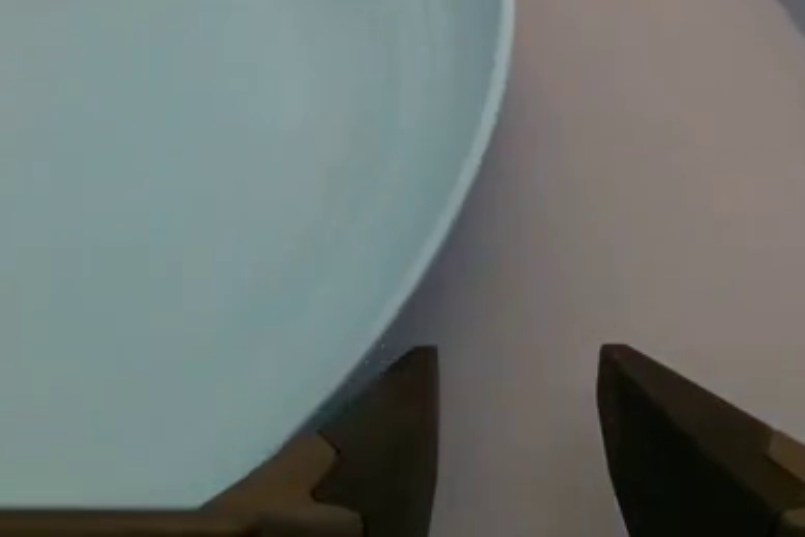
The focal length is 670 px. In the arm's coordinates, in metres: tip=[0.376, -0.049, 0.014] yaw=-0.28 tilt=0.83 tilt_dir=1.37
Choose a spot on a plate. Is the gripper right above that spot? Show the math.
Plate: at (94, 150)
Spot straight below the gripper: (516, 401)
Offset right in the picture ≈ -0.095 m
Offset up in the picture ≈ 0.058 m
Picture right, in the arm's axes = (cos(yaw), sin(yaw)) = (cos(-0.28), sin(-0.28)) = (0.961, -0.276)
Picture up, in the arm's axes = (-sin(yaw), cos(yaw)) = (0.276, 0.961)
Move = offset right * picture right + offset up * picture up = -0.095 * (0.961, -0.276) + 0.058 * (0.276, 0.961) = (-0.075, 0.082) m
Target = tip + move = (0.376, -0.049) + (-0.075, 0.082) = (0.301, 0.033) m
Distance to move = sqrt((-0.075)^2 + 0.082^2) = 0.111 m
Lined up (within 0.02 m)? 0.111 >= 0.02, so no
